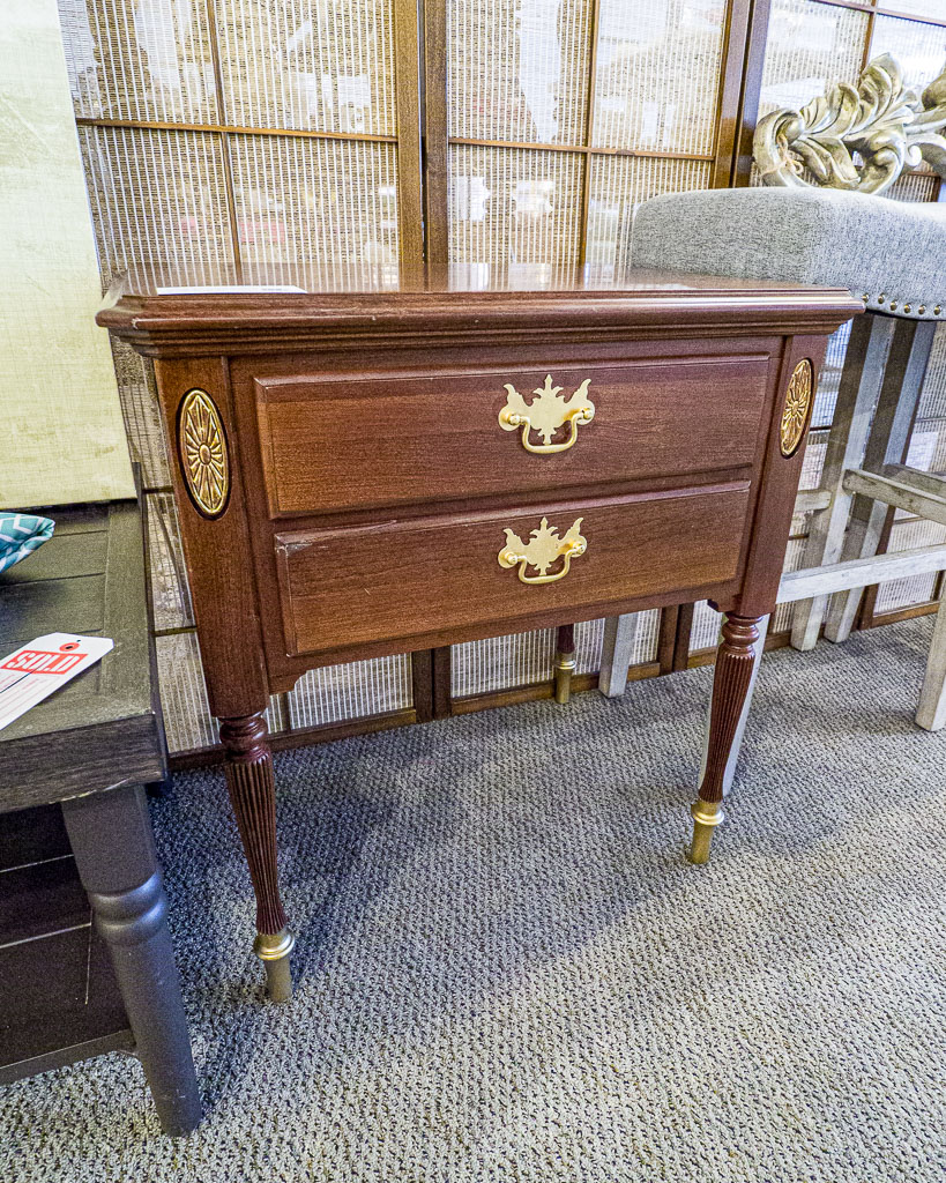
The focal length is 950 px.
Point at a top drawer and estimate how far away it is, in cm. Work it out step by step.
Location: (496, 434)
Endpoints: (261, 448), (761, 409)
Apparent size = √((761 − 261)² + (448 − 409)²) = 502 px
True size ≈ 40.1 cm
Distance from the camera = focal length × true size ÷ apparent size = 950 × 40.1 ÷ 502 = 75.9 cm
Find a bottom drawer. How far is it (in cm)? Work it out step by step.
Location: (513, 588)
Endpoints: (283, 599), (740, 532)
Apparent size = √((740 − 283)² + (599 − 532)²) = 462 px
True size ≈ 39.5 cm
Distance from the camera = focal length × true size ÷ apparent size = 950 × 39.5 ÷ 462 = 81.2 cm
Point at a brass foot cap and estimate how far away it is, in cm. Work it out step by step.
Location: (276, 962)
Endpoints: (272, 934), (282, 1001)
Apparent size = √((282 − 272)² + (1001 − 934)²) = 68 px
True size ≈ 6.3 cm
Distance from the camera = focal length × true size ÷ apparent size = 950 × 6.3 ÷ 68 = 88.0 cm
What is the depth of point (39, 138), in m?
0.89
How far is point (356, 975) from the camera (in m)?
0.94
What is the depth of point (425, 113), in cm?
108.9
